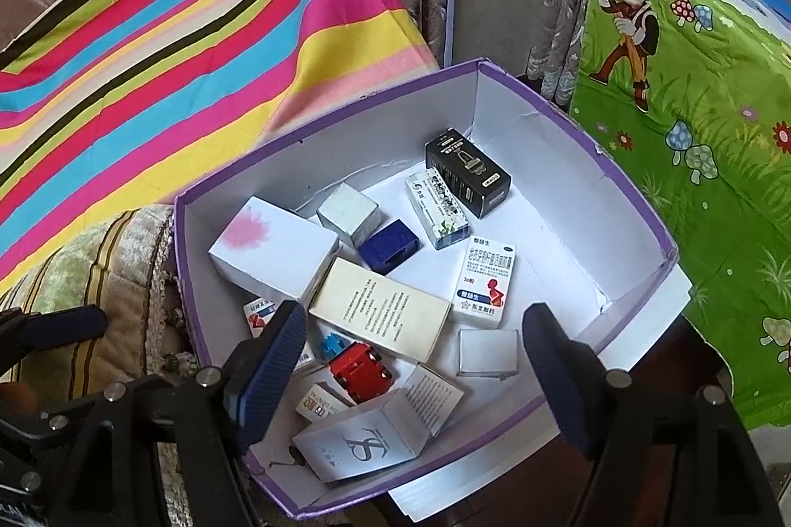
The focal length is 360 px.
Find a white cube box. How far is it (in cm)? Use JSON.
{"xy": [350, 213], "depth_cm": 31.5}
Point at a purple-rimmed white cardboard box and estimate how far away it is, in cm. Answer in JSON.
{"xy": [595, 250], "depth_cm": 29.2}
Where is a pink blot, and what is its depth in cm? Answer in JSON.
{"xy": [246, 232], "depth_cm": 26.2}
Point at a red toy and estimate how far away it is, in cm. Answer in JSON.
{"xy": [359, 371], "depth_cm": 23.8}
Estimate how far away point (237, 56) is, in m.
0.330
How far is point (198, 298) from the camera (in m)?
0.206
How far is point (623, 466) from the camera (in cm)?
4.6
